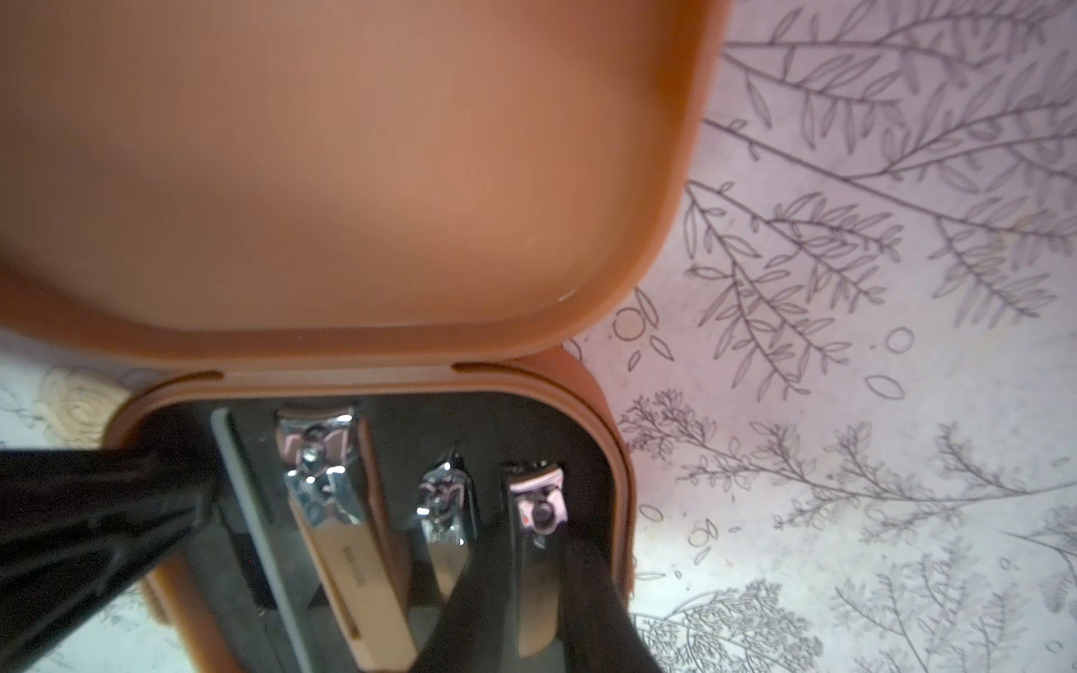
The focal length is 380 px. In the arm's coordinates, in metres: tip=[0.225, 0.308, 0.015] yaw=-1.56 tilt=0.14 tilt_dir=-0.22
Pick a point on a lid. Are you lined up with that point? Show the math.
Lid: pixel (372, 180)
Going straight down, the gripper lands at: (534, 547)
Gap right in the picture ≈ -0.030 m
Gap up in the picture ≈ 0.080 m
Picture right, in the arm's axes = (cos(yaw), sin(yaw)) = (cos(-1.56), sin(-1.56)) = (0.011, -1.000)
Picture up, in the arm's axes = (-sin(yaw), cos(yaw)) = (1.000, 0.011)
Move = gap right × picture right + gap up × picture up = -0.030 × (0.011, -1.000) + 0.080 × (1.000, 0.011) = (0.080, 0.031) m
Target = tip + move = (0.225, 0.308) + (0.080, 0.031) = (0.305, 0.339) m
Distance to move = √(0.080² + 0.031²) = 0.086 m
Lined up (within 0.02 m)? 0.086 ≥ 0.02, so no
